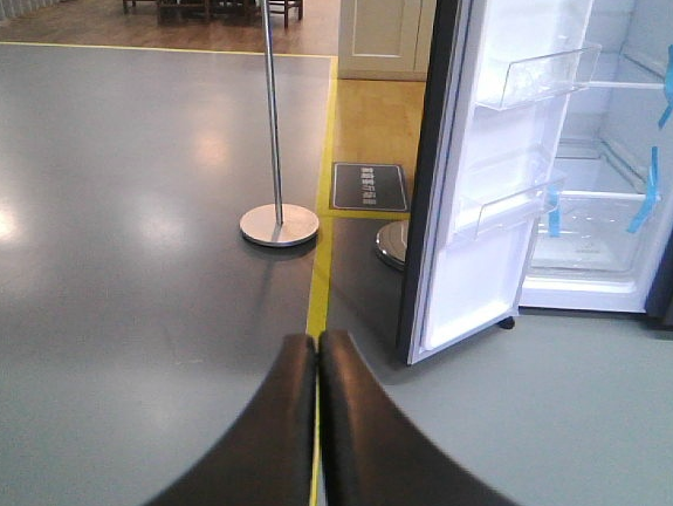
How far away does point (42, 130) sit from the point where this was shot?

2.731 metres.

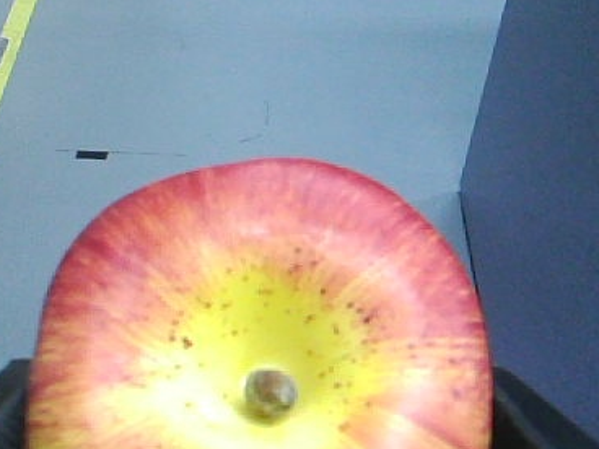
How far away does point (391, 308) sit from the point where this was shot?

0.122 metres.

